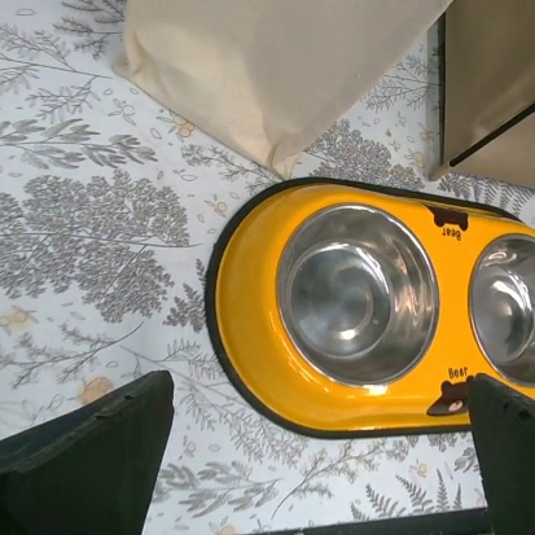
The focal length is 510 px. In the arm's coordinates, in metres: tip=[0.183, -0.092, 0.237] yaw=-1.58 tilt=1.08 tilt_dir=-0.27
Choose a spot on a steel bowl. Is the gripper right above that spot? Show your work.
Steel bowl: pixel (355, 277)
Where the gripper would land: (178, 387)
Gap right in the image ≈ 0.139 m
Gap up in the image ≈ 0.093 m
Image right, in the arm's axes = (cos(yaw), sin(yaw)) = (cos(-1.58), sin(-1.58)) = (-0.009, -1.000)
Image up, in the arm's axes = (-sin(yaw), cos(yaw)) = (1.000, -0.009)
Move = gap right × image right + gap up × image up = 0.139 × (-0.009, -1.000) + 0.093 × (1.000, -0.009) = (0.092, -0.140) m
Target = tip + move = (0.183, -0.092) + (0.092, -0.140) = (0.275, -0.232) m
Length of the move = √(0.092² + (-0.140)²) = 0.168 m
Lined up (within 0.02 m)? 0.168 ≥ 0.02, so no
